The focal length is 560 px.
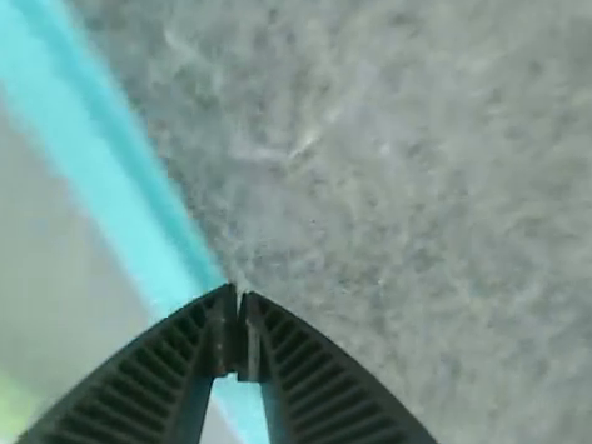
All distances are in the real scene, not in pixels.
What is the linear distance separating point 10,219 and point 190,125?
1.92 inches

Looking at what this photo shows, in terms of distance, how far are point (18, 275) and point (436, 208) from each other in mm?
101

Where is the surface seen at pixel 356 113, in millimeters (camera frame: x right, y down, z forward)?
(13, -24, 125)

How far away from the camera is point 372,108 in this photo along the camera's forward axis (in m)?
0.12

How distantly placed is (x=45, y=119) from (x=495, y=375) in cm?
12.8

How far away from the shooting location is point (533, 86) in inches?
5.00

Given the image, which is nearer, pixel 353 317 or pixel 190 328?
pixel 190 328

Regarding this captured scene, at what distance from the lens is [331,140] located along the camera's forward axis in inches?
4.98

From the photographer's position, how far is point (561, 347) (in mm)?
149

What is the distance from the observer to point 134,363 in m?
0.10

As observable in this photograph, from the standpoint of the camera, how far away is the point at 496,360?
149mm

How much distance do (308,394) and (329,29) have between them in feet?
0.24

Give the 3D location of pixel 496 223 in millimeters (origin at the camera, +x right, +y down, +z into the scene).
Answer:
(48, 0, 137)

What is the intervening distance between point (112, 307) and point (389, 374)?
2.86 inches

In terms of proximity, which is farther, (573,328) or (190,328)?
(573,328)

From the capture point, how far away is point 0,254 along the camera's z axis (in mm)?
133

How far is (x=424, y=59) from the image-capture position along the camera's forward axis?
0.12 metres

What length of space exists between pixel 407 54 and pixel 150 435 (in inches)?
3.55

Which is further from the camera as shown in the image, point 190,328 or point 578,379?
point 578,379

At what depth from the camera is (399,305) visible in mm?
141

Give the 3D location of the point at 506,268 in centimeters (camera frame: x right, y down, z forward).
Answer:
(5.2, 1.1, 14.1)
